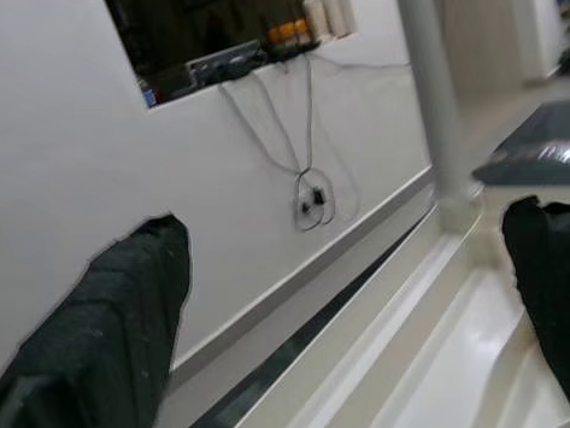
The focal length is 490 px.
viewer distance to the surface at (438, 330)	0.293 metres
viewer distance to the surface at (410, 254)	0.366 metres
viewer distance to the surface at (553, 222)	0.082 metres
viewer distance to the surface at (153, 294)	0.079 metres
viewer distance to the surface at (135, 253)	0.081 metres
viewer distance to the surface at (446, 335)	0.288 metres
